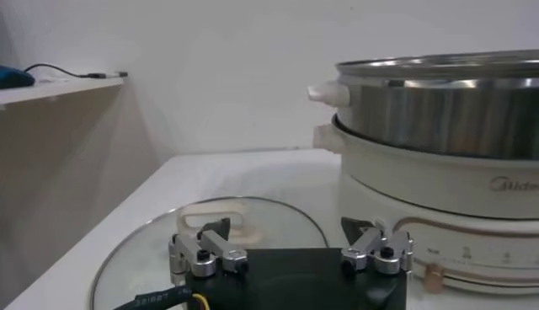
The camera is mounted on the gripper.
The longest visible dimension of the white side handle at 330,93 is 4.6 centimeters.
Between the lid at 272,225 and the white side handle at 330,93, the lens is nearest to the white side handle.
